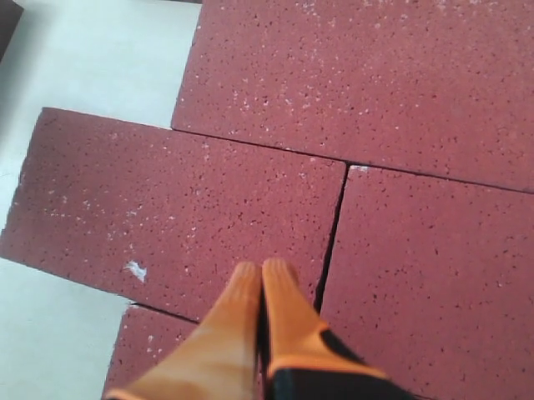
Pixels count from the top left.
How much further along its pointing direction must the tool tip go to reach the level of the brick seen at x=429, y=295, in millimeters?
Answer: About 92 mm.
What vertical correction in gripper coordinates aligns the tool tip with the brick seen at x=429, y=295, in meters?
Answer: 0.068 m down.
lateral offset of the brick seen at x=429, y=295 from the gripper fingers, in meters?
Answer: 0.093 m right.
